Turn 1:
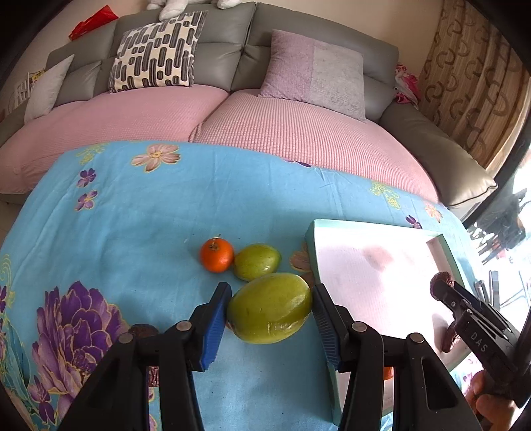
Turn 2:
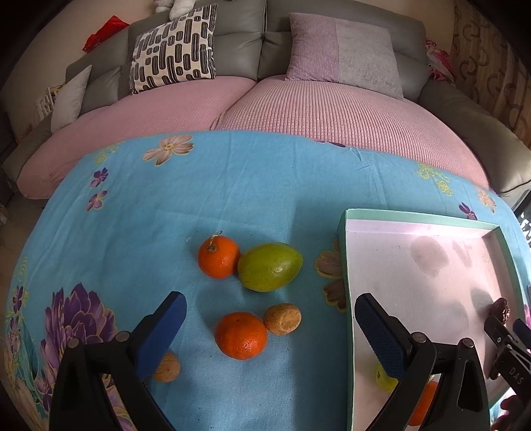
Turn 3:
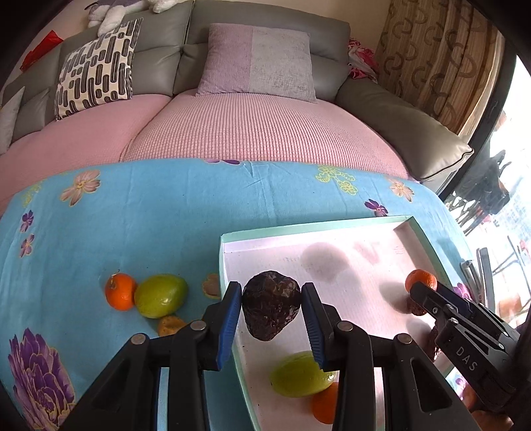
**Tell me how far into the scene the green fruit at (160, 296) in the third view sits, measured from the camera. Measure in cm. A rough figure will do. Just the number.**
15

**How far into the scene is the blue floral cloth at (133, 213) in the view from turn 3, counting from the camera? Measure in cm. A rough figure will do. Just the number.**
22

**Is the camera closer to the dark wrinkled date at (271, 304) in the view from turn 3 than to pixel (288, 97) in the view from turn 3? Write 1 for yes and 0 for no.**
1

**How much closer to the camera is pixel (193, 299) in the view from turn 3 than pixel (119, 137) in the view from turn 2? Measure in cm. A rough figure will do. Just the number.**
17

